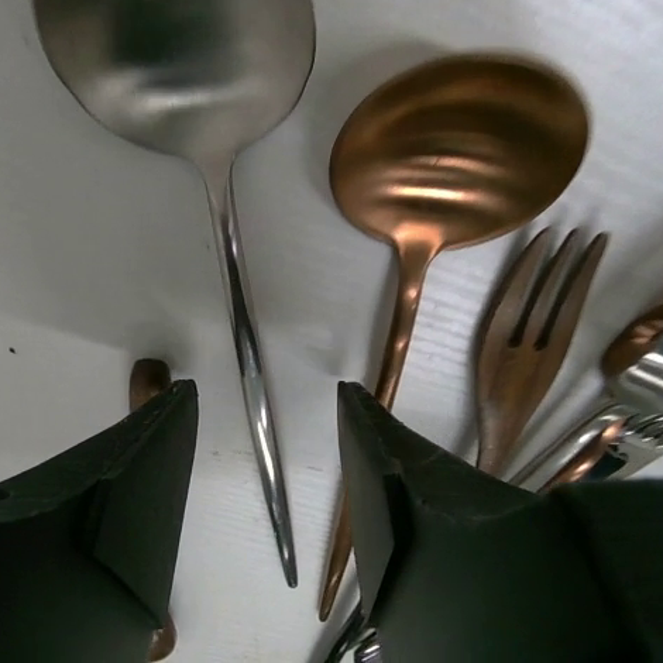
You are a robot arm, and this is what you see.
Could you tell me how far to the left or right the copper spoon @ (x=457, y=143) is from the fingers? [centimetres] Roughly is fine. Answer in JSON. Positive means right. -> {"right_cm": 4}
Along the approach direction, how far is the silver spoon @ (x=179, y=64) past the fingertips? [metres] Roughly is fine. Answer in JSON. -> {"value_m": 0.02}
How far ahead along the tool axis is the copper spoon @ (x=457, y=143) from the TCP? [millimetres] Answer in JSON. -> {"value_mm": 11}
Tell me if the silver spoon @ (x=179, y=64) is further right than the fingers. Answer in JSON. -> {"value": false}
